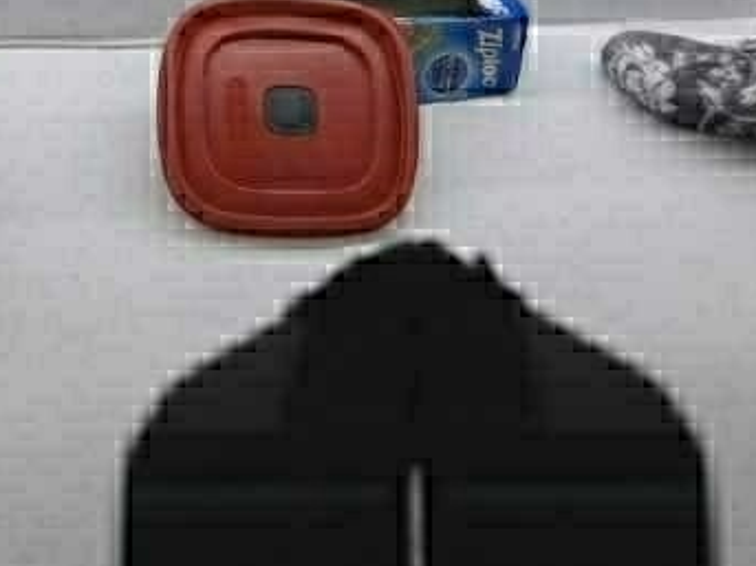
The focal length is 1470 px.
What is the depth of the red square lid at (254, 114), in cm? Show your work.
Actual size ≈ 13.8 cm
Edge pixels: (159, 114), (417, 114)
Apparent size = 417 - 159 = 258 px
Depth = focal length · actual size / apparent size = 1470 · 13.8 / 258 = 78.6 cm
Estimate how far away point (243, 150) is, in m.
0.771
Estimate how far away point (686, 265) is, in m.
0.794
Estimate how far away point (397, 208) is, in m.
0.776
